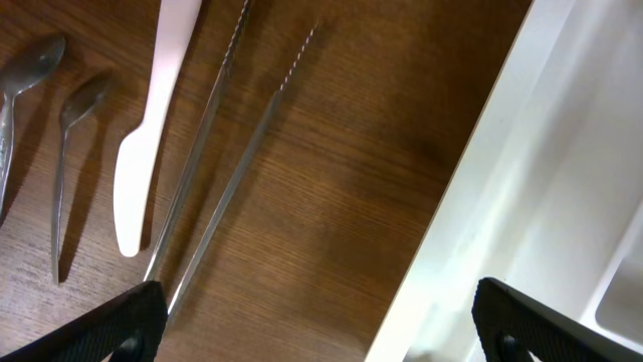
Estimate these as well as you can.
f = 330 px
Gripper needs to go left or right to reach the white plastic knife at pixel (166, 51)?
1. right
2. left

2

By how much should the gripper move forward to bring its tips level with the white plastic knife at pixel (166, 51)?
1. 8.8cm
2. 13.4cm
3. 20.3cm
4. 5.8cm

2

